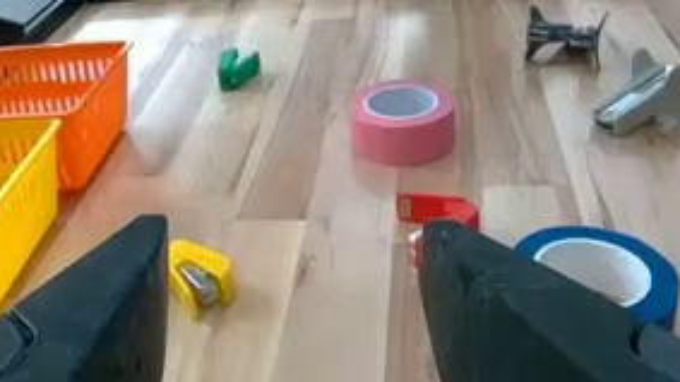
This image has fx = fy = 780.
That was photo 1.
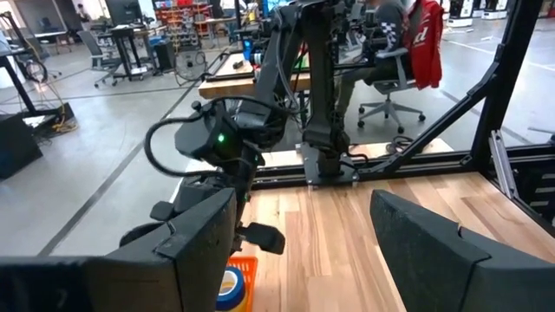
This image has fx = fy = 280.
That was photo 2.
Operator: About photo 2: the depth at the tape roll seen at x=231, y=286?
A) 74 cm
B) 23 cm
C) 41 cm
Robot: C) 41 cm
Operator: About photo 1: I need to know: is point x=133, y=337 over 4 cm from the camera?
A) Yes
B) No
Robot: A) Yes
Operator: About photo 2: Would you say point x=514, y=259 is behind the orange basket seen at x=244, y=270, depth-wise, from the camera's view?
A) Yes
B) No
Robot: B) No
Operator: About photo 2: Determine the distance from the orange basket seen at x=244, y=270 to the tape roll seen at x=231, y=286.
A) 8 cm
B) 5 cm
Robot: B) 5 cm
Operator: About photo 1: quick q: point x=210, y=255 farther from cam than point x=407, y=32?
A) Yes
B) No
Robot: B) No
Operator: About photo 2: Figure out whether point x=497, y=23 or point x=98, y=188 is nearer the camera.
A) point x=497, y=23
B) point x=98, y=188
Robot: B) point x=98, y=188
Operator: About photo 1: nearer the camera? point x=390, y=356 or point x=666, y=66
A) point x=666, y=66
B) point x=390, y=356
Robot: B) point x=390, y=356
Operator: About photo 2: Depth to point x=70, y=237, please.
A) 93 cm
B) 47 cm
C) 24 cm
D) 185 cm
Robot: D) 185 cm
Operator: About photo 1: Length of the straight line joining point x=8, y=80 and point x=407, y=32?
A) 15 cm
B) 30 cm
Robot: B) 30 cm
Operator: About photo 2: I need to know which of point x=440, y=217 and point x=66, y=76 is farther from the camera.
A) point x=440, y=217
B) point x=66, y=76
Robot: B) point x=66, y=76
